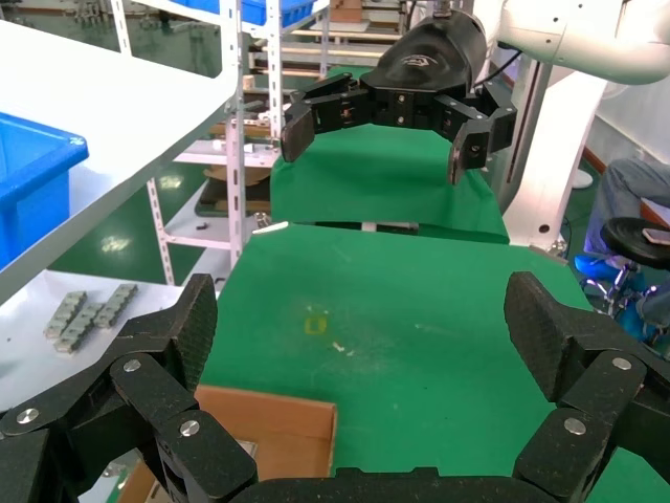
**Which is farther away in this picture, the surface at (465,204) or the surface at (628,474)?
Options: the surface at (465,204) | the surface at (628,474)**
the surface at (465,204)

**Which is farther away in this picture, the surface at (298,257) or the surface at (285,306)?
Options: the surface at (285,306) | the surface at (298,257)**
the surface at (298,257)

**Which is farther away in this picture, the surface at (447,244) or the surface at (8,200)?
Options: the surface at (447,244) | the surface at (8,200)**
the surface at (447,244)

